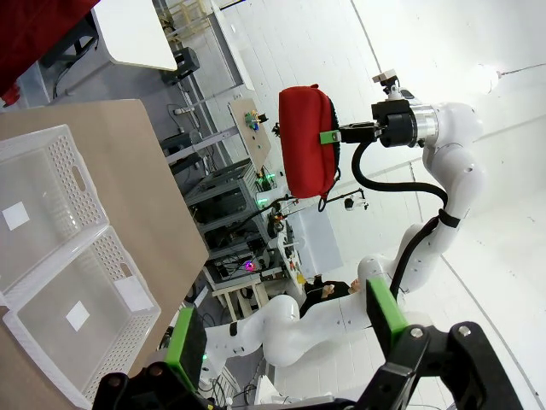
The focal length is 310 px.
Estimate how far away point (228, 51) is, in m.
3.00
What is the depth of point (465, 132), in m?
0.53
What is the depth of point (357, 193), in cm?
406.8
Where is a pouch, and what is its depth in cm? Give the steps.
Pixel: (307, 141)
Edge pixels: (304, 86), (313, 197)
Apparent size = sqrt((313 - 304)^2 + (197 - 86)^2) = 111 px
True size ≈ 20.5 cm
Distance = focal length * true size / apparent size = 310 * 20.5 / 111 = 57.3 cm
